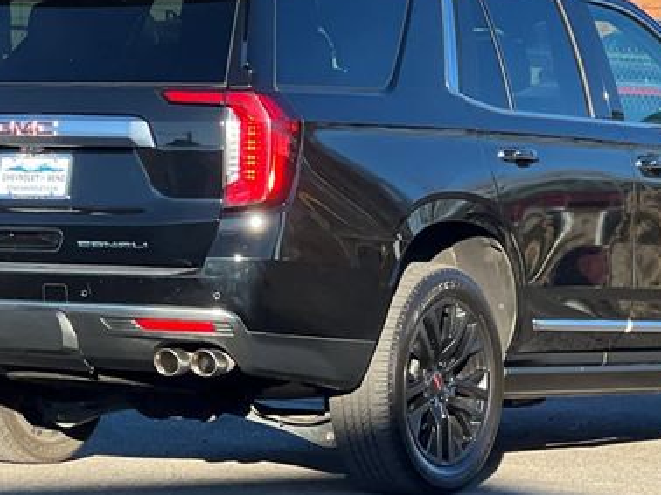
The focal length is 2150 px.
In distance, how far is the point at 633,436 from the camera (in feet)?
33.4

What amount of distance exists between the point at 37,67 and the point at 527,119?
1932 mm

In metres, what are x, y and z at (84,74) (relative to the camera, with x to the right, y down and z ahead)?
(-0.87, -0.61, 7.62)

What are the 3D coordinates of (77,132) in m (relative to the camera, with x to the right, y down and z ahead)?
(-0.87, -0.40, 7.44)

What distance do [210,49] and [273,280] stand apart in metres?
0.86

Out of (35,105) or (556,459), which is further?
(556,459)

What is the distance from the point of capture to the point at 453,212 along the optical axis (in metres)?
7.95

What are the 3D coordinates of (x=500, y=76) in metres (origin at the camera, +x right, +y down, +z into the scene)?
(0.67, -0.67, 8.42)

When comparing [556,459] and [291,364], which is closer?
[291,364]

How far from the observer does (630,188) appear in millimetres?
8812

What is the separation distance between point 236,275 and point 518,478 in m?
1.96

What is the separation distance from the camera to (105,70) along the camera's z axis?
25.0 ft

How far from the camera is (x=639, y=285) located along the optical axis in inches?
351

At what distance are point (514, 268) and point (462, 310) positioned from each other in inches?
15.0

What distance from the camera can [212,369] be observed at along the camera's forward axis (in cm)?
732

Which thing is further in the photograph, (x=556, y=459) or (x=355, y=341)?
(x=556, y=459)

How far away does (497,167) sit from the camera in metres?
8.16

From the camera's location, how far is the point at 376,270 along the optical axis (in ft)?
25.1

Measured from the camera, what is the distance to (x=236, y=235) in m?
7.26

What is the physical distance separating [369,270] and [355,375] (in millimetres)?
374

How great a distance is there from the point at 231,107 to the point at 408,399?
53.1 inches
